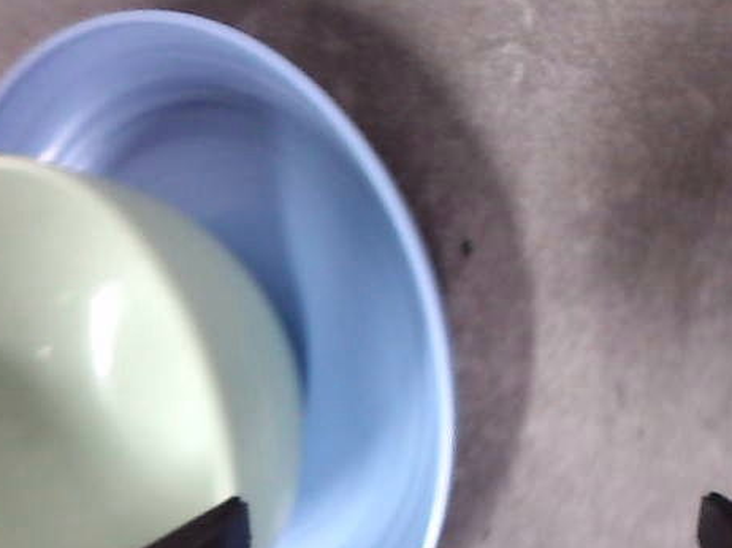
fingertips → the bowl at pixel 95,398	17.1 cm.
